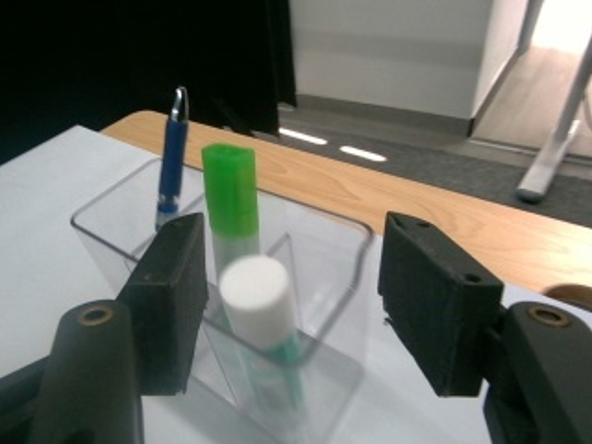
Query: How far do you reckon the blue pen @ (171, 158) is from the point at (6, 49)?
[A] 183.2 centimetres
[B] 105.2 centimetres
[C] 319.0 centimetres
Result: [B] 105.2 centimetres
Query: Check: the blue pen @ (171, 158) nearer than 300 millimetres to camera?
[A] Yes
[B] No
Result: [A] Yes
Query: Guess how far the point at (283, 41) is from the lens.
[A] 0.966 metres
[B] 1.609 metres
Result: [B] 1.609 metres
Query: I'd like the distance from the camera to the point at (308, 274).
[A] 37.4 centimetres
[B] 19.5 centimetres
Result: [B] 19.5 centimetres
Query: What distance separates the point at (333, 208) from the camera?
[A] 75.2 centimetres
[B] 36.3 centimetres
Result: [B] 36.3 centimetres
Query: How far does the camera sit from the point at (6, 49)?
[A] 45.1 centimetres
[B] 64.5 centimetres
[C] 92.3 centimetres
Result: [C] 92.3 centimetres
